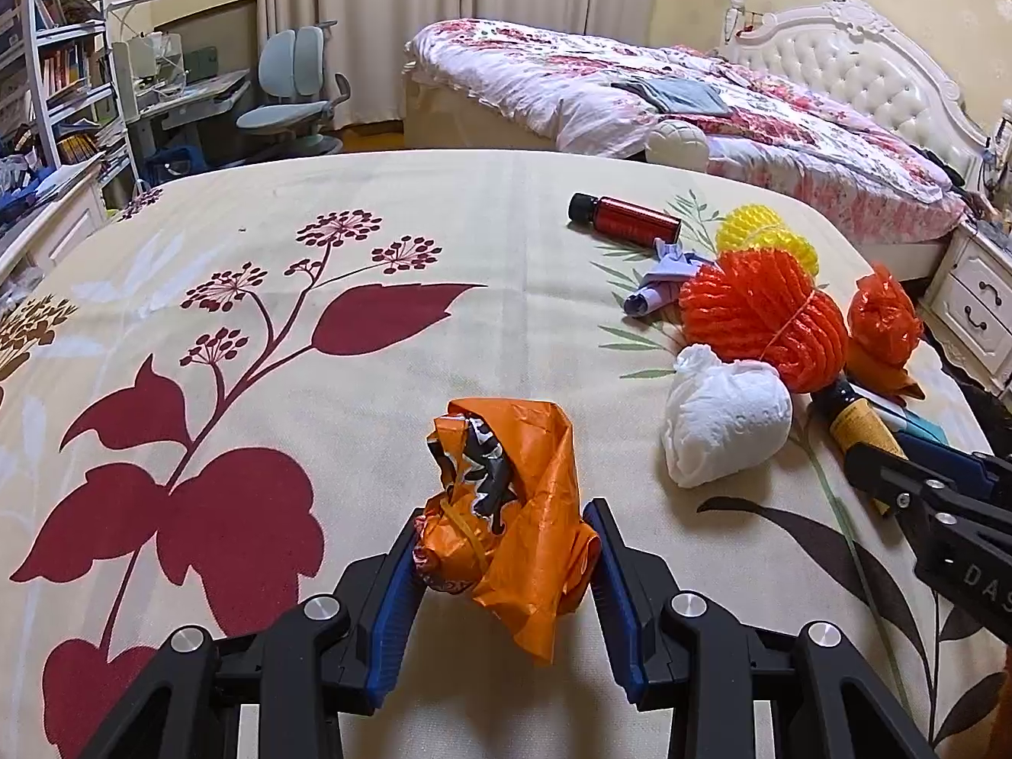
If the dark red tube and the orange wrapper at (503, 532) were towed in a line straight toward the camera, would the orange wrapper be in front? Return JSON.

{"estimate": "yes"}

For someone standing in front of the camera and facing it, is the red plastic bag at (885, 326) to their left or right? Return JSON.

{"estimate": "left"}

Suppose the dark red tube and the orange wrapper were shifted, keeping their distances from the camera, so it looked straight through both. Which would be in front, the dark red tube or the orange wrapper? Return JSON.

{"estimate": "the orange wrapper"}

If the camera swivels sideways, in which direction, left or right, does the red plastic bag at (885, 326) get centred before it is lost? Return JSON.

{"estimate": "right"}

